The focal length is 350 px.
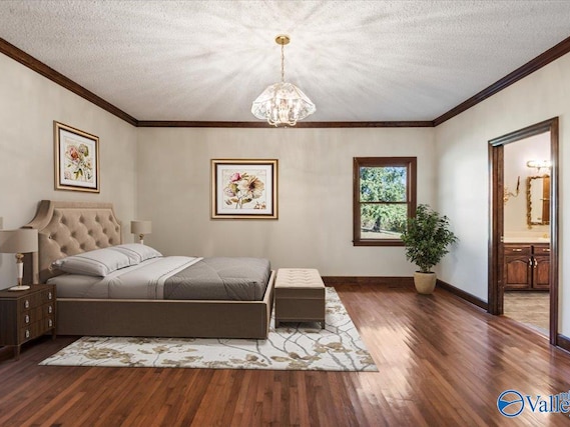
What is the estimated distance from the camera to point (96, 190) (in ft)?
14.8

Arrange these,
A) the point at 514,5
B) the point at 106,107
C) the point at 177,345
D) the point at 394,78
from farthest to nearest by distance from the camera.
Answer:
the point at 106,107
the point at 394,78
the point at 177,345
the point at 514,5

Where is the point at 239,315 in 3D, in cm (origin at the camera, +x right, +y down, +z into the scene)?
(-41, 93, 312)

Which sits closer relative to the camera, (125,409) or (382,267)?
(125,409)

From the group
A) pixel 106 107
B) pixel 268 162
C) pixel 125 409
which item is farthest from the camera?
pixel 268 162

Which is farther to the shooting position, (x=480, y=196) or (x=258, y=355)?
(x=480, y=196)

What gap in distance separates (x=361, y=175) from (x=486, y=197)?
196 cm

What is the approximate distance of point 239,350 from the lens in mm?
2956

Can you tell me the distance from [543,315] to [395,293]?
1740 millimetres

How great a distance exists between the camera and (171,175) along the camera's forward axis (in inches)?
223

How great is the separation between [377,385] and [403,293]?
296cm

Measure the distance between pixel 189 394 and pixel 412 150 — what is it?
492 cm

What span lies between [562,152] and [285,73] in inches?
106

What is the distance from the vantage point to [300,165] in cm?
568

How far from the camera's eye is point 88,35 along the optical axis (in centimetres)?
286

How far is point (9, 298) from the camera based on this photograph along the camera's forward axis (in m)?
2.66

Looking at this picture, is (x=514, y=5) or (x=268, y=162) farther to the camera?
(x=268, y=162)

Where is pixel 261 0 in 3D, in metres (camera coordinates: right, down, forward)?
(-0.16, -1.47, 2.37)

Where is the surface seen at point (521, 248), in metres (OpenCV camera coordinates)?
(3.51, 0.52, 5.17)

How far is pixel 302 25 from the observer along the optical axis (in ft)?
8.88

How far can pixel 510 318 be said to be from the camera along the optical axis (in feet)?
13.0

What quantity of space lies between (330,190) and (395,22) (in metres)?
3.22

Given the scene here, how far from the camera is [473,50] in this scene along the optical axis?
3.15 meters
